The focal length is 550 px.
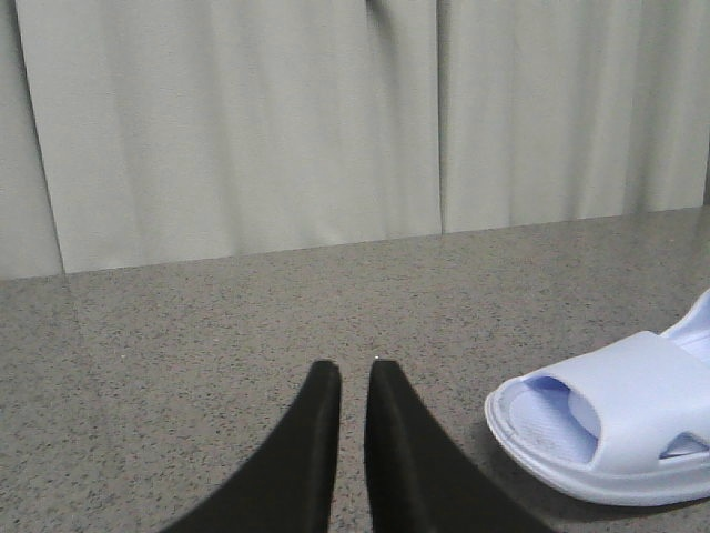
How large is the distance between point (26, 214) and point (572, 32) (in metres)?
0.649

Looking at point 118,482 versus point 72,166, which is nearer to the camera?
point 118,482

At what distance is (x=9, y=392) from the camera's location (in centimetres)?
39.9

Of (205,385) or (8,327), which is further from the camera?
(8,327)

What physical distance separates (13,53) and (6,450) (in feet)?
1.210

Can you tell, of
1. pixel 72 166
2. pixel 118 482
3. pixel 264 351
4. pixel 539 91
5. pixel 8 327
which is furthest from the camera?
pixel 539 91

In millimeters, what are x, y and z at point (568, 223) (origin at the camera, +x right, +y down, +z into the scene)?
(273, -27, 704)

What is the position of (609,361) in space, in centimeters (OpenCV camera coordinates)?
(14.5, 6.7, 31.6)

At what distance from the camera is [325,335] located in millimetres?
460

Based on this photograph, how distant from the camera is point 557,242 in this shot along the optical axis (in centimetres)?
64.3

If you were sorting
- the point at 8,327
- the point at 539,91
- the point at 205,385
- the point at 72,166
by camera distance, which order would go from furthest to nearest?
1. the point at 539,91
2. the point at 72,166
3. the point at 8,327
4. the point at 205,385

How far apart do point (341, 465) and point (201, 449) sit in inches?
3.47

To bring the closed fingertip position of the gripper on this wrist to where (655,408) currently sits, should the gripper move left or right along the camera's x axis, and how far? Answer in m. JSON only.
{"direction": "right", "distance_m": 0.150}

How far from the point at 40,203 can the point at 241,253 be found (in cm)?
21.0

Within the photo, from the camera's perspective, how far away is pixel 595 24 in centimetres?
65.3

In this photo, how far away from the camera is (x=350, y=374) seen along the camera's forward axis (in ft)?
1.335

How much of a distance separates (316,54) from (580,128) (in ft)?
1.152

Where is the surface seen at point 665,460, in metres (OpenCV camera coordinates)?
(0.152, 0.106, 0.272)

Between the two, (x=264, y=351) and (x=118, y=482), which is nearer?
(x=118, y=482)

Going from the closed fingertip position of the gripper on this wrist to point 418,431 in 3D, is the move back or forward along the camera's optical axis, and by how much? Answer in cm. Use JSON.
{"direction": "back", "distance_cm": 3.2}

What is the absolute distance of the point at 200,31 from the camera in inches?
22.09

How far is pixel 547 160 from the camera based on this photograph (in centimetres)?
71.8

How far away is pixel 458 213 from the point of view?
68.5cm

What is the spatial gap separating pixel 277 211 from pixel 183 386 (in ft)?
0.946

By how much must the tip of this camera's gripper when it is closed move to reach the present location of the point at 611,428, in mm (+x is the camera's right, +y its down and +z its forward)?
(125, 56, 153)

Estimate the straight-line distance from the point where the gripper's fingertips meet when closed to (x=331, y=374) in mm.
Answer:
17

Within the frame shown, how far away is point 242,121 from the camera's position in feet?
2.000
